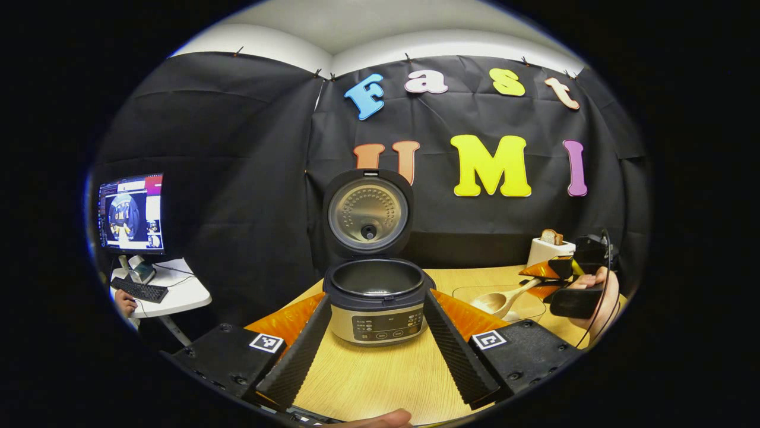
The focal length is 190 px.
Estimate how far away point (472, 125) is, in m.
0.623
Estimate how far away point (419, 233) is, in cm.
74.7
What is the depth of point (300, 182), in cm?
90.7
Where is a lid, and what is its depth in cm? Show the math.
Location: (368, 195)
Endpoints: (325, 213), (411, 213)
Size in the image = 411 - 325 = 86 px
Physical size: about 20.3 cm
Depth = focal length * physical size / size in the image = 190 * 20.3 / 86 = 44.8 cm
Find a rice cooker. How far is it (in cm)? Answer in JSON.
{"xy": [383, 317], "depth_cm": 24.4}
